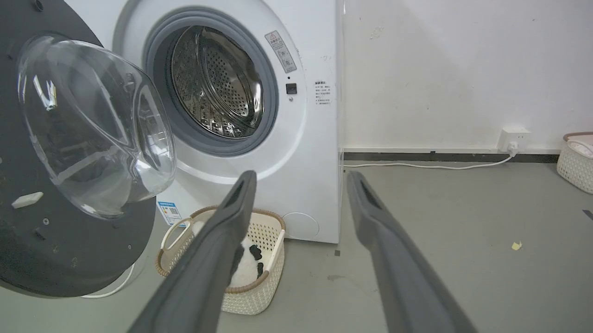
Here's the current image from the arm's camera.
### What depth would a depth sensor at the camera report for point (271,278)?
It's 51.6 cm away.

### Quick one: depth of point (278,24)?
The depth is 42.3 cm.

### What's the z-distance of point (411,202) from the camera?
Depth: 83.5 cm.

### How much distance lies between point (374,67) and point (432,232), point to point?
It's about 63.8 cm.

### Which is the closer of the two, point (444,242) or point (249,320)?
Point (249,320).

### What's the z-distance of point (432,232) from the camera?
Its depth is about 71.1 cm.

### please estimate depth for point (374,67)
89.6 cm or so.

### Determine the distance from point (249,320) to point (444,242).
Looks like 59.2 cm.

